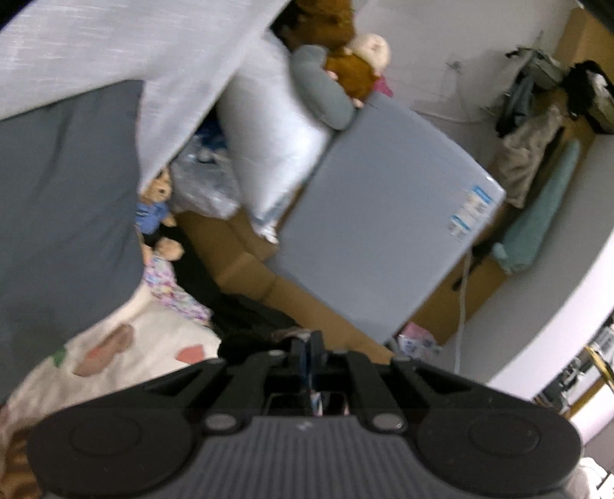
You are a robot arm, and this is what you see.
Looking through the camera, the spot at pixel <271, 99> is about 570 mm away.
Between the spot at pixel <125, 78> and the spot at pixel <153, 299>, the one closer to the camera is the spot at pixel <125, 78>.
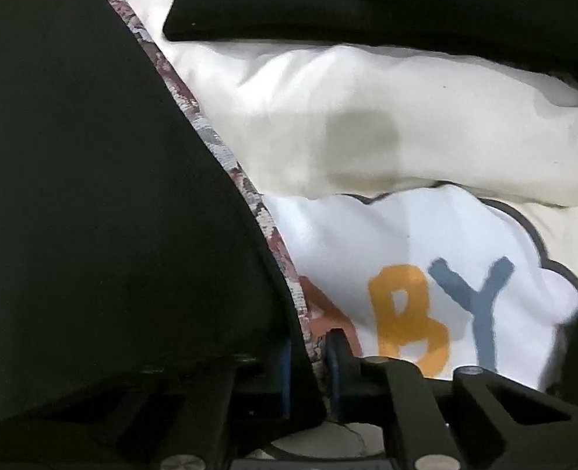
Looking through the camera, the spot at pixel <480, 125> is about 147 mm away.
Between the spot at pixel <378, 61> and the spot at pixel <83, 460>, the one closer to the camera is the spot at pixel <83, 460>.
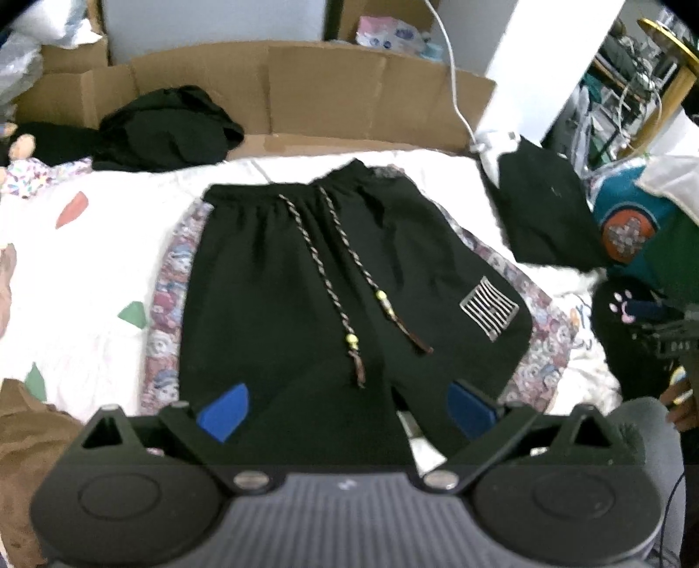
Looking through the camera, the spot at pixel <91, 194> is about 400 mm away.
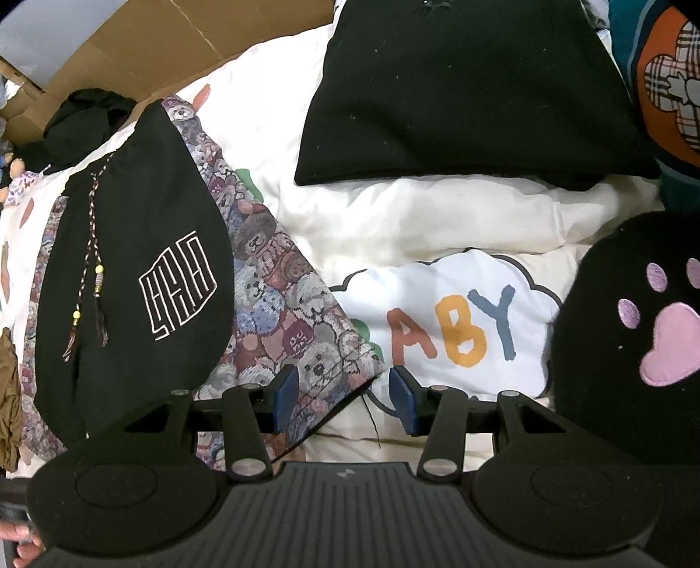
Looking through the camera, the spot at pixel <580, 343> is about 156 mm away.
